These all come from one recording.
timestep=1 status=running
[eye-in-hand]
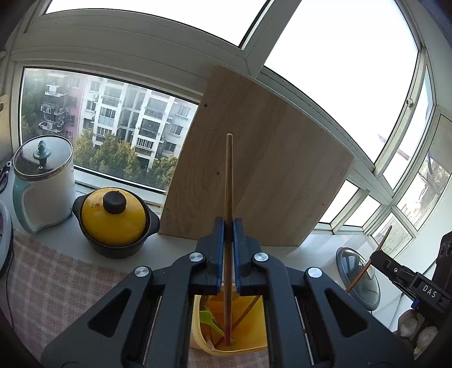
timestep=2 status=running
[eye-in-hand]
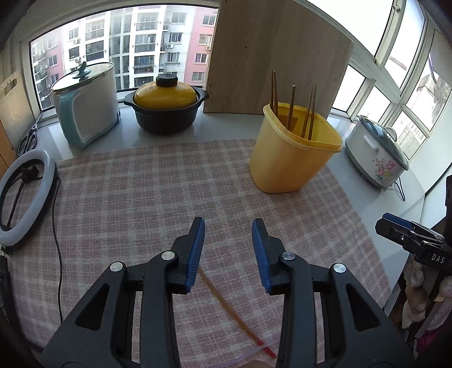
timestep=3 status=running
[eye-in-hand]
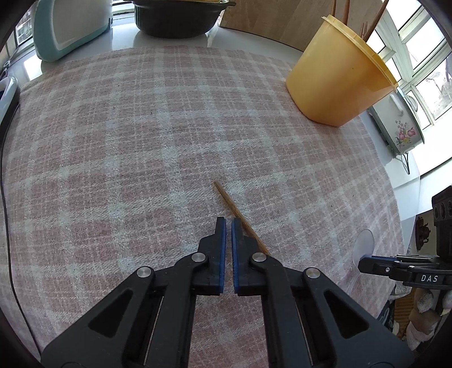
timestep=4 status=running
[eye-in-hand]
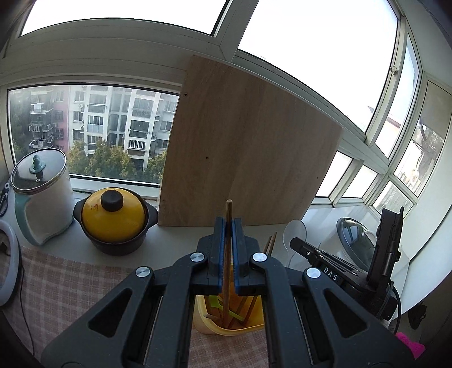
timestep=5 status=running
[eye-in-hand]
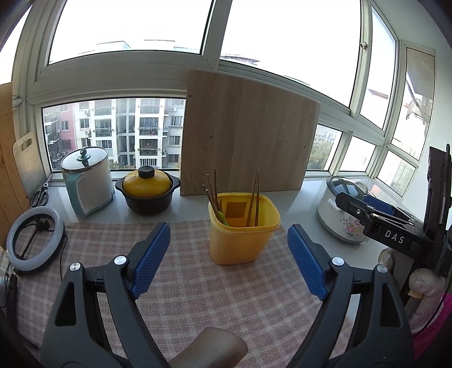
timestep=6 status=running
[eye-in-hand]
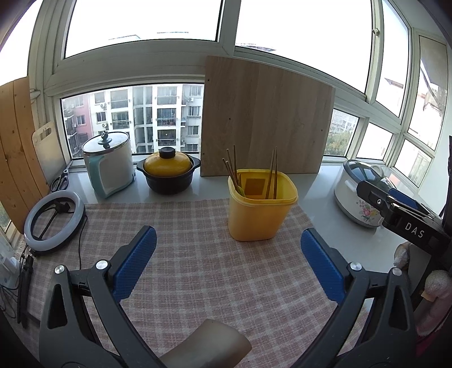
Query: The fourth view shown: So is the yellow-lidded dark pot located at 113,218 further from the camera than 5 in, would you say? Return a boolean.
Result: true
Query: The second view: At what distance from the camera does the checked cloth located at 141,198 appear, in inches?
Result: approx. 10.5 in
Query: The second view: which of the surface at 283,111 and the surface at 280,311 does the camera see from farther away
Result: the surface at 283,111
